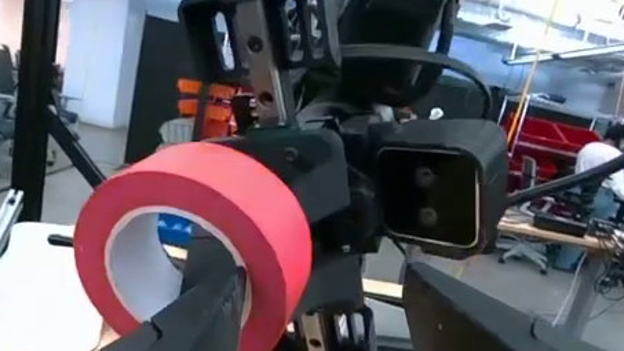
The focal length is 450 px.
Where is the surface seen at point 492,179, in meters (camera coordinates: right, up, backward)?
(0.070, -0.002, -0.179)

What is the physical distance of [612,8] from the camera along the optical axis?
4.793 meters

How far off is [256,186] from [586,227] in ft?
9.661

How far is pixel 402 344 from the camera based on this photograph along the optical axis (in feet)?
1.808

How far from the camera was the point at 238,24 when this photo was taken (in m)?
0.160

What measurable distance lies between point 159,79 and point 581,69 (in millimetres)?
4615

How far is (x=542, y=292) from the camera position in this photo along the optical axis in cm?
387.3

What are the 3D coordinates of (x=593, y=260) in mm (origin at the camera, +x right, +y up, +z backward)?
(1678, -517, -2756)

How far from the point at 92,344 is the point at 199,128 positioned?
2.309 metres

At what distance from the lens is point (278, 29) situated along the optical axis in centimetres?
16.2

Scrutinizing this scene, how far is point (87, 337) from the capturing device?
0.454m

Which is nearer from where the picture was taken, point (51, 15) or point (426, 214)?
point (426, 214)

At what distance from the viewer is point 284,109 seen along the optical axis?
17.1cm

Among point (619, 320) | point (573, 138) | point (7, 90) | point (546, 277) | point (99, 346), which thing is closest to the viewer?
point (99, 346)

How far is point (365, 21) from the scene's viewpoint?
0.224 metres

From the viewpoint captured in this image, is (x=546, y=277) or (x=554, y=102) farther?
(x=554, y=102)

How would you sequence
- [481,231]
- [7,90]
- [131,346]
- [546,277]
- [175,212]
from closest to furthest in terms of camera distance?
[131,346] < [175,212] < [481,231] < [7,90] < [546,277]

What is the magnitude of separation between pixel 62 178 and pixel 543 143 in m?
4.865

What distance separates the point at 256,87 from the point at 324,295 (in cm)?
8.5

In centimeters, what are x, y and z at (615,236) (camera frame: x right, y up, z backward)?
(172.6, -35.1, -264.6)

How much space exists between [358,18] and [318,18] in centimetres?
7.4

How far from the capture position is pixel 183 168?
0.336ft

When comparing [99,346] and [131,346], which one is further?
[99,346]
